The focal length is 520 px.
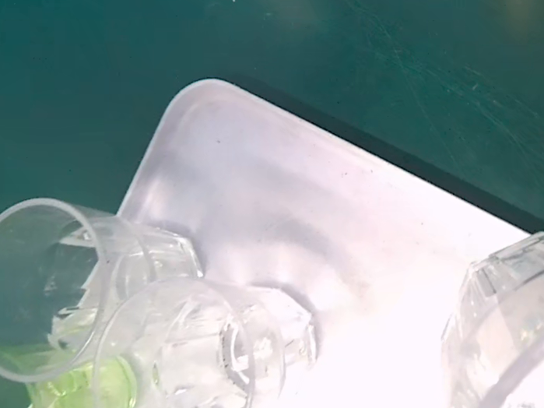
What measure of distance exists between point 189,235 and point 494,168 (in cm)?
20.2

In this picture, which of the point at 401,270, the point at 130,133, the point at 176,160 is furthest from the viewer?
the point at 130,133

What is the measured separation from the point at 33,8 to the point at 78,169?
5.03 inches

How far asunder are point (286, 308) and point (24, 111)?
0.250 metres

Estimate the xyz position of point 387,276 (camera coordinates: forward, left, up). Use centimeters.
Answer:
(30.8, -7.0, -4.0)

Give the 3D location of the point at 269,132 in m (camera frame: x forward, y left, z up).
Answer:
(0.355, -0.002, 0.044)

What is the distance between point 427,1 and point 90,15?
0.252 meters

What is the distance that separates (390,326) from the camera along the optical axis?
0.305 metres

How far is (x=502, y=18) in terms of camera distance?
29.3 centimetres

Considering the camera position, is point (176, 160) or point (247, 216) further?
point (176, 160)

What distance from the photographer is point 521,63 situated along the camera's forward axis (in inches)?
11.23

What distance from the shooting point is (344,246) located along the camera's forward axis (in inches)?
12.74

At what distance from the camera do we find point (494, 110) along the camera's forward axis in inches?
11.42

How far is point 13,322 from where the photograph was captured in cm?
33.1

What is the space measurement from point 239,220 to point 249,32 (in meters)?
0.120

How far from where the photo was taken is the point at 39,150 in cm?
44.6

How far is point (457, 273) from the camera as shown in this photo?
28.8cm

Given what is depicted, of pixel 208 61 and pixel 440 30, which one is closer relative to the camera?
pixel 440 30

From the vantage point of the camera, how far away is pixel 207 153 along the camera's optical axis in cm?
37.5

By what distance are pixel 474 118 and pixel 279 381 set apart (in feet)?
0.626

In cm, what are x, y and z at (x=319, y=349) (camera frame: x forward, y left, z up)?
(32.5, -3.1, -8.2)

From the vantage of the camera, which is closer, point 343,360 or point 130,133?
point 343,360

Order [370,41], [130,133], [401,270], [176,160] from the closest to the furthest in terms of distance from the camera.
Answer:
[401,270]
[370,41]
[176,160]
[130,133]
